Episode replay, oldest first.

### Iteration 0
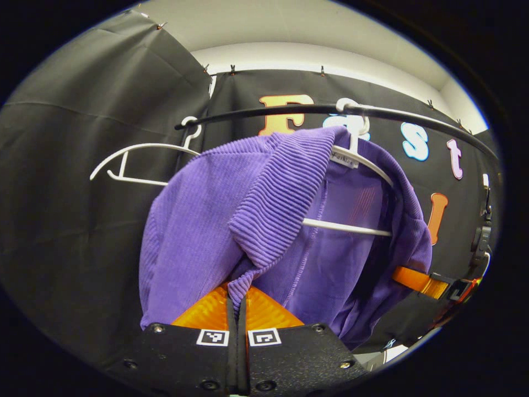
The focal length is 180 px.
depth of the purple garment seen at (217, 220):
5.3 inches
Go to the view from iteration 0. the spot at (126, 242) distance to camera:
17.5 inches

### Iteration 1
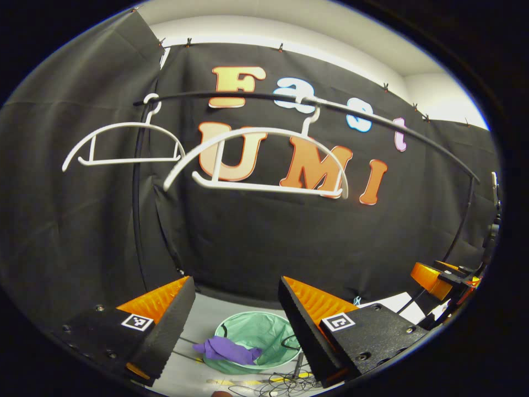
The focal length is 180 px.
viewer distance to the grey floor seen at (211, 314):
36.6 inches
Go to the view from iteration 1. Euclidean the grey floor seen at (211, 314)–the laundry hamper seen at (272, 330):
21.5 inches
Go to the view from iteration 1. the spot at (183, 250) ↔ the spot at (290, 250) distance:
26.4 inches
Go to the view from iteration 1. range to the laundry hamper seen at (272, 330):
24.3 inches
